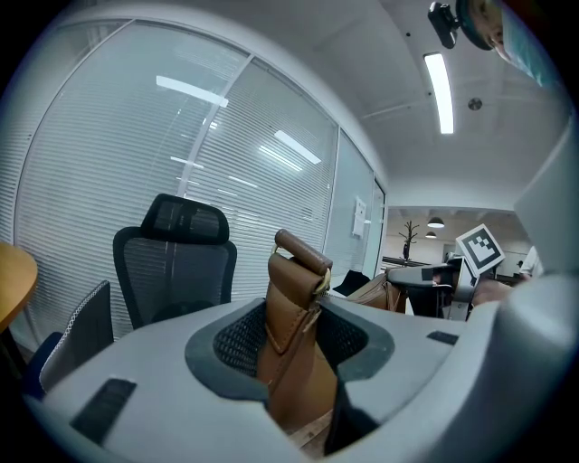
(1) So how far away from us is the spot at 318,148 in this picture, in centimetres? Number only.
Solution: 107
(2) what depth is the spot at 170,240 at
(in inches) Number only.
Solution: 17
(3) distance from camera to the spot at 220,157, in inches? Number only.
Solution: 24
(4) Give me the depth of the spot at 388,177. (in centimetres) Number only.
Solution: 255
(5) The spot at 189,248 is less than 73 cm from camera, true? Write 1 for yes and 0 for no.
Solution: 1
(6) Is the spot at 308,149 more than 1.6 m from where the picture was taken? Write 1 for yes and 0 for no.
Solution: 0
